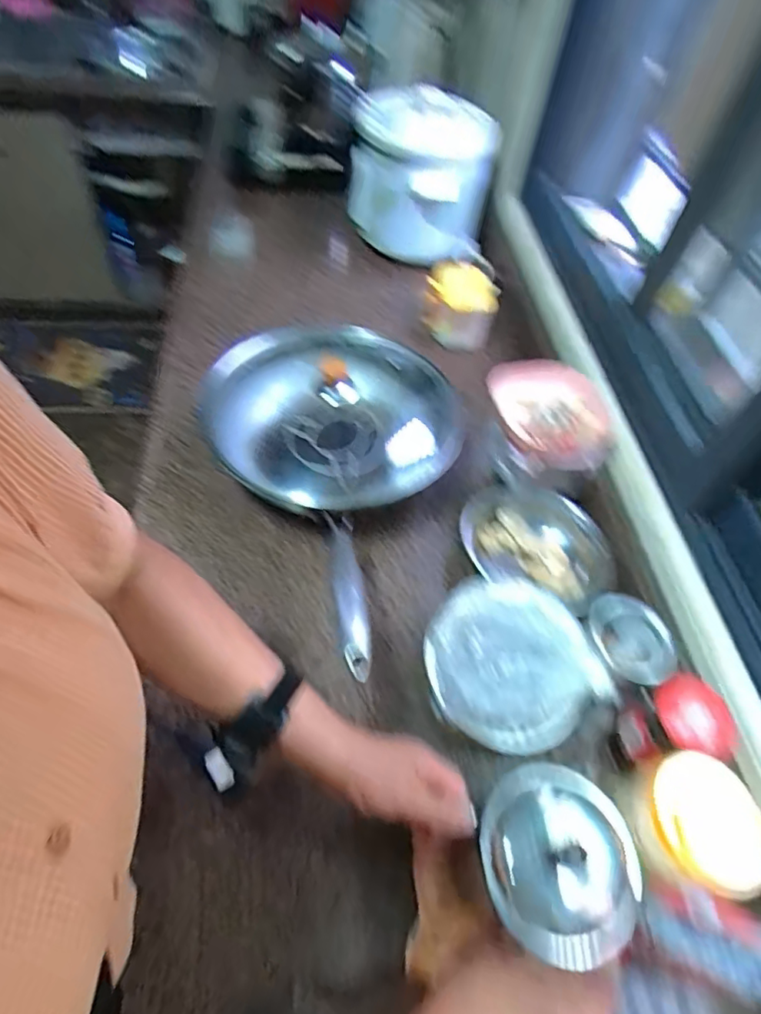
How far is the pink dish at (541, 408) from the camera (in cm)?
70.3
